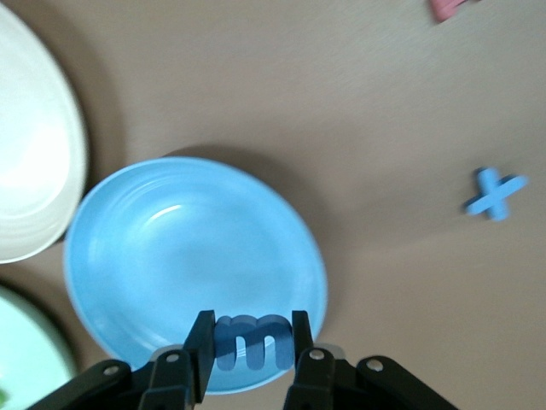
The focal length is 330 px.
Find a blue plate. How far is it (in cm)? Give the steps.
Location: (188, 256)
Edge pixels: (65, 277), (311, 235)
Size in pixels = √((311 - 65)² + (277 - 235)²) = 250 px
Real size ≈ 19.3 cm
Depth = focal length · real size / size in pixels = 330 · 19.3 / 250 = 25.5 cm
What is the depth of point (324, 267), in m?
0.256
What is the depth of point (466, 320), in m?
0.258
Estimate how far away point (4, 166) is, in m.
0.253
